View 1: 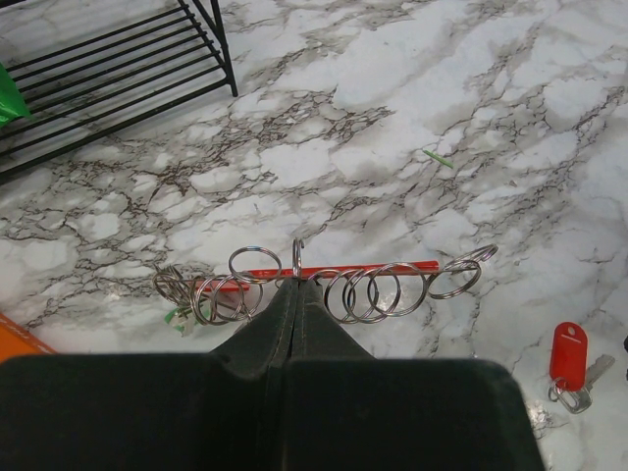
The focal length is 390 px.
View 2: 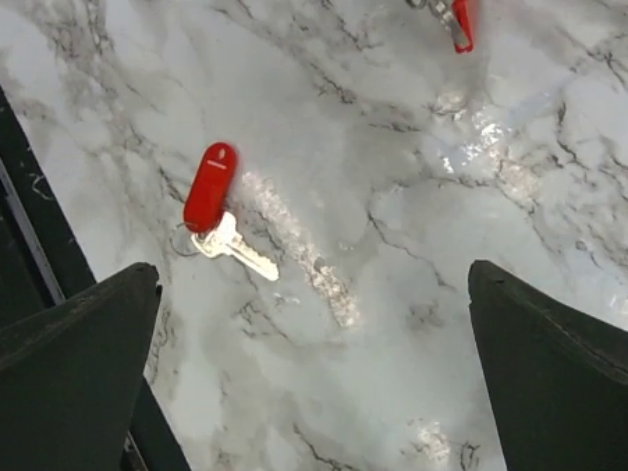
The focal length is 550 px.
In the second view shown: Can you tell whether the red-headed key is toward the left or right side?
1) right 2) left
2
